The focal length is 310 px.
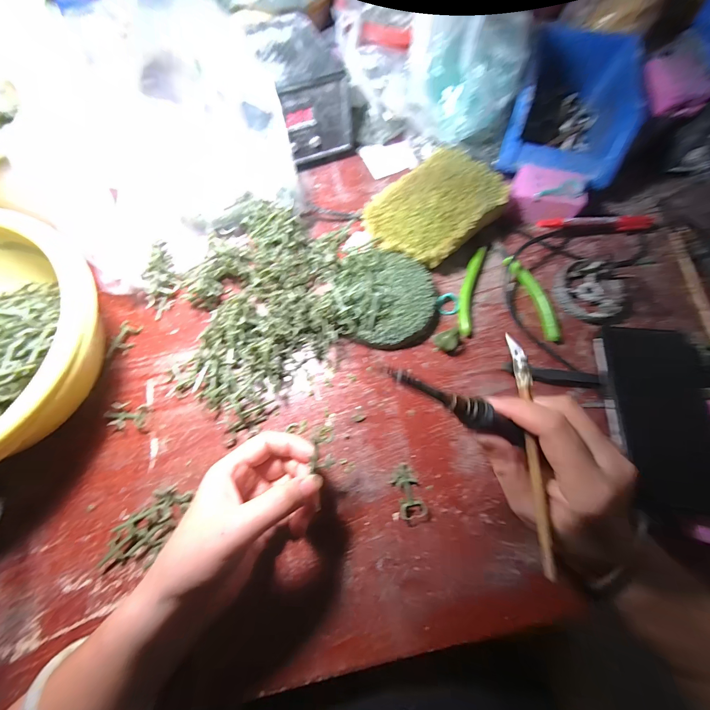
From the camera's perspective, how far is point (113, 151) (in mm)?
343

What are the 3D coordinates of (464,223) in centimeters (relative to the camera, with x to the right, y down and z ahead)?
(10.9, -13.1, 31.3)

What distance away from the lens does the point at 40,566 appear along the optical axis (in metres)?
0.254

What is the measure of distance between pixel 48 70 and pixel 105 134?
55 millimetres

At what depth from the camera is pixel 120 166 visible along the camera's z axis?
13.88 inches

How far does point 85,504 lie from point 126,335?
0.155 m

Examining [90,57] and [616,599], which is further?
[90,57]

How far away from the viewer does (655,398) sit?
32.1cm

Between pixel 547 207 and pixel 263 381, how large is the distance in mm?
351

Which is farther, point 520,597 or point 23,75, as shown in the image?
point 23,75

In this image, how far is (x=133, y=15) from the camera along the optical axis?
28.1cm

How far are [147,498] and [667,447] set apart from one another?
0.483m

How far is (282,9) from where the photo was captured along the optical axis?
1.174ft

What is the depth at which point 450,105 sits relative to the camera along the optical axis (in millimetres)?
320

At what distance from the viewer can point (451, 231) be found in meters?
0.313

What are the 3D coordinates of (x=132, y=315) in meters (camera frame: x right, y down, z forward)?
(-0.231, -0.041, 0.326)

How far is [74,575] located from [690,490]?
1.727 ft

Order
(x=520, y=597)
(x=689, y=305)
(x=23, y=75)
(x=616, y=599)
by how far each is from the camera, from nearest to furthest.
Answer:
(x=616, y=599), (x=520, y=597), (x=23, y=75), (x=689, y=305)

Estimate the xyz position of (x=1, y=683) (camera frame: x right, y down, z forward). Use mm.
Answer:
(-256, 238, 227)

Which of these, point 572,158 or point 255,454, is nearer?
point 255,454

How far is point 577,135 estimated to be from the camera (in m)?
0.385

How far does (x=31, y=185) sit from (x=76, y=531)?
335 mm

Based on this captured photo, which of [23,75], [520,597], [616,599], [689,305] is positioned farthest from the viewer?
[689,305]
